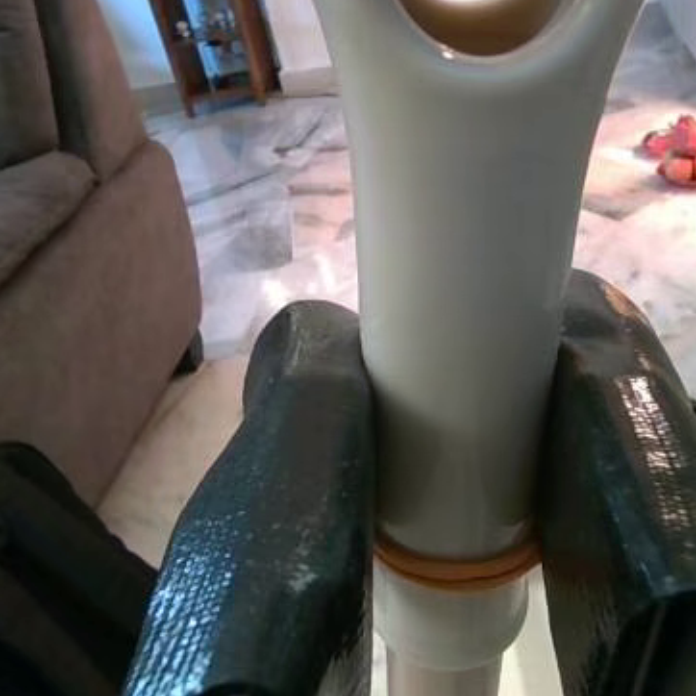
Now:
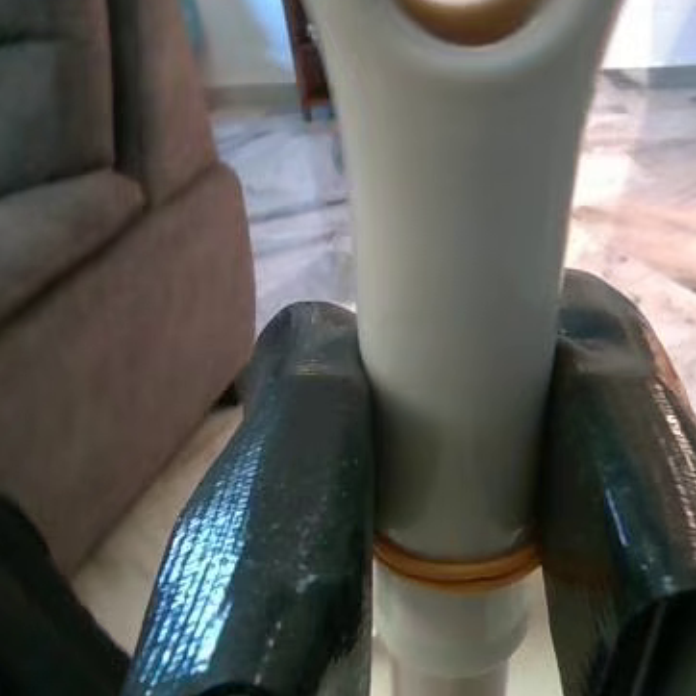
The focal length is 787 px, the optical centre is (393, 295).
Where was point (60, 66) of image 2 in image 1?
[3, 56]
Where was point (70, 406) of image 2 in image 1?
[64, 365]
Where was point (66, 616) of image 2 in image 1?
[101, 544]
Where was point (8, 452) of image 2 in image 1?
[19, 410]
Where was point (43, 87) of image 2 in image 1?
out of view
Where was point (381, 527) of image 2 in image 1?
on the gripper
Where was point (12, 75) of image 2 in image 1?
out of view
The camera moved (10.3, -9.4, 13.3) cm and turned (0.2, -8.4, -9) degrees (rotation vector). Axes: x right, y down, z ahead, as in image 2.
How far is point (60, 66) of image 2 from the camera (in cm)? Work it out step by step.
Same point in image 1: (3, 56)
Lens distortion: small
Without the rotation = (3, 56) rotated by (-0.2, 8.4, 9) degrees = (176, 26)
Shift in x = 176 - 60 = 116 px
Pixels from centre = 176 - 393 = -217 px
Depth = (focal length × move right - pixels from centre × move ahead) / shift = (787 × 10.3 - (-217) × 13.3) / 116 = (8106.1 - (-2886.1)) / 116 = 10992.2 / 116 = 94.8 cm
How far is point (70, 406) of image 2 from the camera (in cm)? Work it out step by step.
Same point in image 1: (64, 365)
Lens distortion: small
Without the rotation = (64, 365) rotated by (-0.2, 8.4, 9) degrees = (185, 323)
Shift in x = 185 - 70 = 115 px
Pixels from centre = 185 - 393 = -208 px
Depth = (focal length × move right - pixels from centre × move ahead) / shift = (787 × 10.3 - (-208) × 13.3) / 115 = (8106.1 - (-2766.4)) / 115 = 10872.5 / 115 = 94.5 cm
